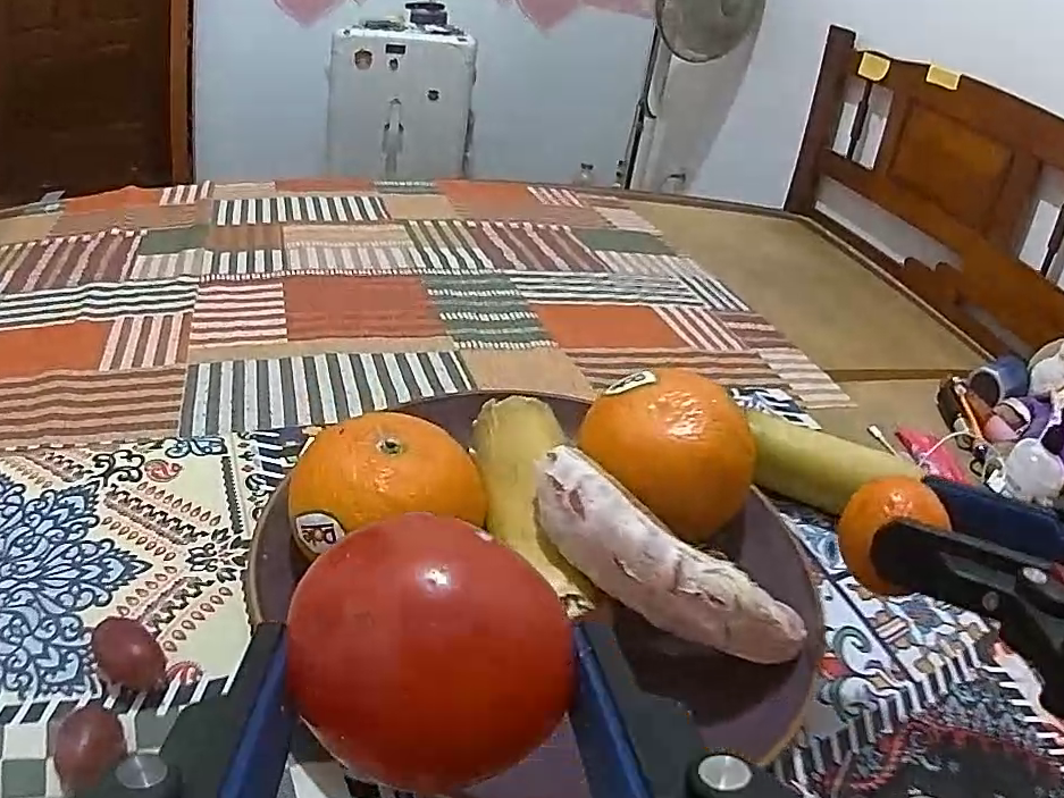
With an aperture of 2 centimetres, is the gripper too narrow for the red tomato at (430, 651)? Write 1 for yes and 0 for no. 1
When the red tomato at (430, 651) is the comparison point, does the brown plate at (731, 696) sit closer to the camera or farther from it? farther
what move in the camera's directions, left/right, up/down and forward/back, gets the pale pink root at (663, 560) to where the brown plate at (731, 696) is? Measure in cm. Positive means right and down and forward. (3.2, 4.7, 1.9)
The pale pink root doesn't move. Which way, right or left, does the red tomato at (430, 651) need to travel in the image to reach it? right
